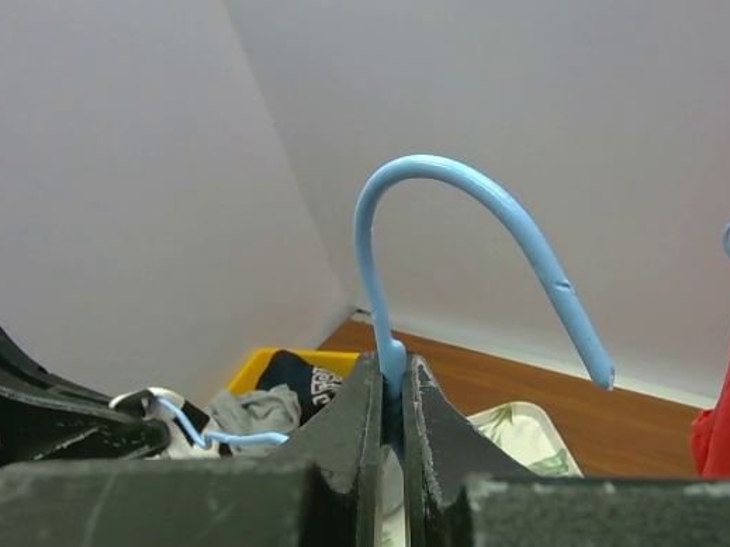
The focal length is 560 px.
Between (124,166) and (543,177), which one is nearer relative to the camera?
(543,177)

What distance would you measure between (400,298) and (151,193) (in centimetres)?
45.3

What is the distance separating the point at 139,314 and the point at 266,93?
0.404 m

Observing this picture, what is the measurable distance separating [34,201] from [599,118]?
688 mm

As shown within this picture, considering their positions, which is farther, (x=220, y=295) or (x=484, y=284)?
(x=220, y=295)

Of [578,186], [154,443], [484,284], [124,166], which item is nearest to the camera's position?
[154,443]

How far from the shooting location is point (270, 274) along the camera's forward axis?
100.1 cm

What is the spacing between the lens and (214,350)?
0.935 m

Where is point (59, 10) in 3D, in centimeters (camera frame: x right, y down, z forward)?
(-37.7, -32.5, 71.8)

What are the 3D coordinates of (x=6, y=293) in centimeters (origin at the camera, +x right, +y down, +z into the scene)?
(-44.6, 2.5, 71.0)

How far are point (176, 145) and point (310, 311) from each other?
39.5 cm

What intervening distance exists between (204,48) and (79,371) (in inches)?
19.88

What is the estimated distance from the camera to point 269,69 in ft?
2.909

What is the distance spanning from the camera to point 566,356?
2.700ft

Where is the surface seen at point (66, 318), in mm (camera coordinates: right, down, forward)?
(-401, 61, 763)

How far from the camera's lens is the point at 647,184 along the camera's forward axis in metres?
0.599

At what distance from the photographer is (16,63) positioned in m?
0.694

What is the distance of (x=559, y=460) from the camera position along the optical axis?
67.3 centimetres

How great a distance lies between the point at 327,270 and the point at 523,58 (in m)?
0.598

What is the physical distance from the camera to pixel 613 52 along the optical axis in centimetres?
54.6

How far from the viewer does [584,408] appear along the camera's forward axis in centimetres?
73.6

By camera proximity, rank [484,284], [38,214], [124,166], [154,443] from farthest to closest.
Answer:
[484,284], [124,166], [38,214], [154,443]

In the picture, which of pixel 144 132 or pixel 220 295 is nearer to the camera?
pixel 144 132
